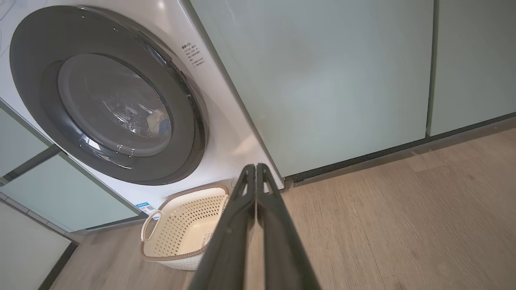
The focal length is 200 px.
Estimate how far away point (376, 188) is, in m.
0.561
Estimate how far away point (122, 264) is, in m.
0.779
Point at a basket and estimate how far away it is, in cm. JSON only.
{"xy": [174, 245], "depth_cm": 67.0}
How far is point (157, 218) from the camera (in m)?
0.668
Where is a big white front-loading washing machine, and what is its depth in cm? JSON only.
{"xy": [113, 83], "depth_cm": 47.0}
